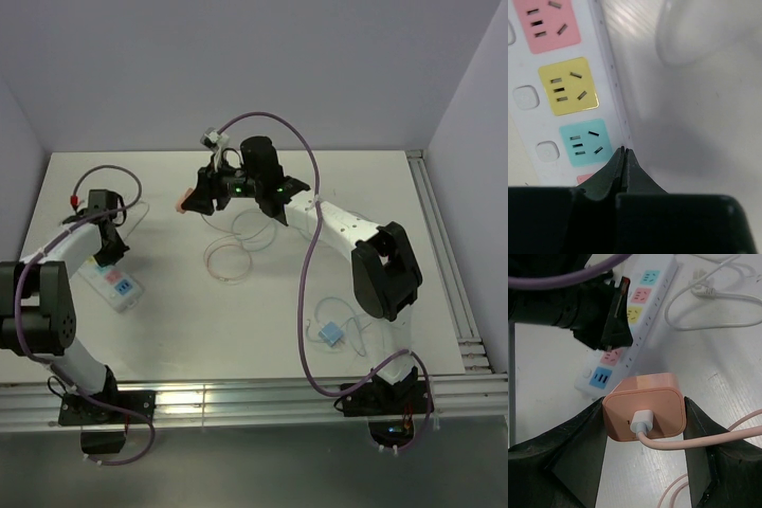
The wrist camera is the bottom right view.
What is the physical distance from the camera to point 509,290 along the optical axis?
0.220 meters

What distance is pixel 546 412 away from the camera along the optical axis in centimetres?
48.1

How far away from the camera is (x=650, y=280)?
0.455 meters

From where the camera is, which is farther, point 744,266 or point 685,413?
point 744,266

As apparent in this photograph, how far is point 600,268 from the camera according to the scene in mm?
198

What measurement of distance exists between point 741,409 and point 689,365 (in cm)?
10.4

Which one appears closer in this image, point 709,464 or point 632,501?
point 709,464

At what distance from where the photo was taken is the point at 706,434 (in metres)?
0.089

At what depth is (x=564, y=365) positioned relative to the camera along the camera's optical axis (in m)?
0.509

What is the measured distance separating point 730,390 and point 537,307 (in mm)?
263

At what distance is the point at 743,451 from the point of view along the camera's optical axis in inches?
2.77

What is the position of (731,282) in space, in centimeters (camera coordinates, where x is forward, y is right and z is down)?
(40.7, 16.6, -17.0)

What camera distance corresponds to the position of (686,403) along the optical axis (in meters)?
0.129

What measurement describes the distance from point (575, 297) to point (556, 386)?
26.5 centimetres

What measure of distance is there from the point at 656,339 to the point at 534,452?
1.235ft

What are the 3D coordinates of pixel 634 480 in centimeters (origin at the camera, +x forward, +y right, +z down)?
(35.7, 0.0, 14.1)

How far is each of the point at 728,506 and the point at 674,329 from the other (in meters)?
0.383

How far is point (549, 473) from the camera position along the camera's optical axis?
68mm

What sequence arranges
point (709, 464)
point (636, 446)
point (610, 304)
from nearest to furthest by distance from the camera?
point (709, 464) → point (610, 304) → point (636, 446)

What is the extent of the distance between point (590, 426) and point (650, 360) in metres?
0.323

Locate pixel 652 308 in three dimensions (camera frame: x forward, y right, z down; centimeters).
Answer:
(44.0, 3.1, -13.0)

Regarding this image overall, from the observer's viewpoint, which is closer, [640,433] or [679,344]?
[640,433]

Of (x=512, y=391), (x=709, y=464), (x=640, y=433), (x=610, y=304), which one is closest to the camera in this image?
(x=709, y=464)
